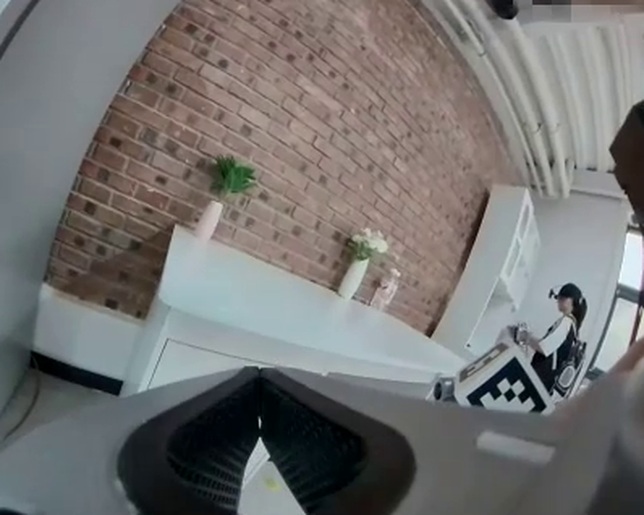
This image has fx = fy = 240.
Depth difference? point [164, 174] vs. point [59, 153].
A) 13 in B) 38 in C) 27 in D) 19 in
A
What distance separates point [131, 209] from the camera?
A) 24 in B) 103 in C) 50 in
A
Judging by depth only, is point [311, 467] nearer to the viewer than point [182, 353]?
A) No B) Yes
B
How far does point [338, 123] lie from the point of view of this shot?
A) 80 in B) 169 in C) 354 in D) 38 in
D
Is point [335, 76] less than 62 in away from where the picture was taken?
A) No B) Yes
B
